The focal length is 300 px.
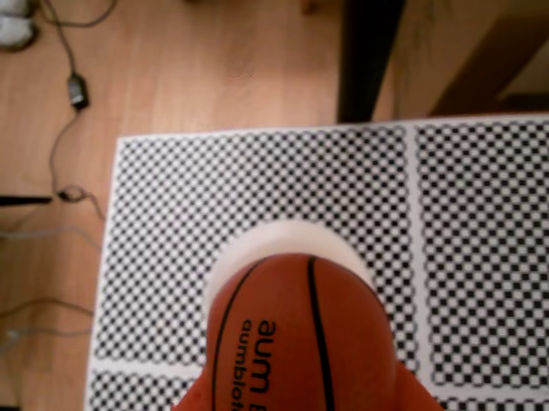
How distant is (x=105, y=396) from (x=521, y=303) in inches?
13.46

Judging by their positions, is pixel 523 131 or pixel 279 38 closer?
pixel 523 131

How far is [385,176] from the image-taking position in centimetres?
24.7

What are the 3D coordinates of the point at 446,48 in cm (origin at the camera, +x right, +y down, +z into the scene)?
(27.5, -25.7, 47.2)

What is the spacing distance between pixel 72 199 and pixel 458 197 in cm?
104.0

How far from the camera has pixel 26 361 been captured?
871 millimetres

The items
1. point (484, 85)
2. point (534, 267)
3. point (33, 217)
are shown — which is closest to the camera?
point (534, 267)

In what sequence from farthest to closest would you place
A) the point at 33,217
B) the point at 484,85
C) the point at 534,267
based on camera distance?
the point at 33,217 → the point at 484,85 → the point at 534,267

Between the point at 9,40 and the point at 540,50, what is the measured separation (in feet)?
5.141

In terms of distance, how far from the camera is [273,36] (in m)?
0.977

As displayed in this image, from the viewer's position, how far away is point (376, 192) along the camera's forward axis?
0.246 meters

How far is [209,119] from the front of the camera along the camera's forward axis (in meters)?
0.963

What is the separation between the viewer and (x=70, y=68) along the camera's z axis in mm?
1065

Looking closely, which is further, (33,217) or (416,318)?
(33,217)

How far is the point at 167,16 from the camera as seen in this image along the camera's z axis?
1.044 m

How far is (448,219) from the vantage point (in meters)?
0.236

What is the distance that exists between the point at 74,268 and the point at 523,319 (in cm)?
103.5

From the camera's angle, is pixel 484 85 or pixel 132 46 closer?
pixel 484 85

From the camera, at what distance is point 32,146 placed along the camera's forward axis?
3.381ft

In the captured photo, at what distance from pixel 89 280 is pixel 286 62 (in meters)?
0.900

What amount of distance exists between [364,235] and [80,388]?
98.9 centimetres

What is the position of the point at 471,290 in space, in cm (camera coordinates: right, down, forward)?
(15.1, 6.2, 22.7)

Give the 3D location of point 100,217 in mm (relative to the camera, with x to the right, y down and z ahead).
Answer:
(-521, 25, 906)
